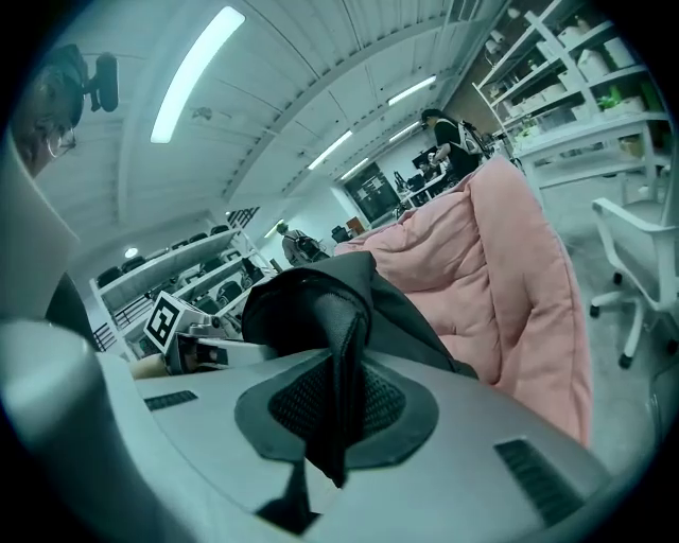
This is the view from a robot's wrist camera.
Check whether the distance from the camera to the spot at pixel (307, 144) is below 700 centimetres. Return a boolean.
True
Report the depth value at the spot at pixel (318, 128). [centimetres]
266.3 centimetres
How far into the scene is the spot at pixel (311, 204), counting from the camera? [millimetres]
5114 millimetres
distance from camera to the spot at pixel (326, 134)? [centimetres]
299.0 centimetres
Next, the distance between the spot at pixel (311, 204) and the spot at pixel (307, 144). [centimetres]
221.0 centimetres
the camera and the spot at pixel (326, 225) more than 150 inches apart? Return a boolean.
True
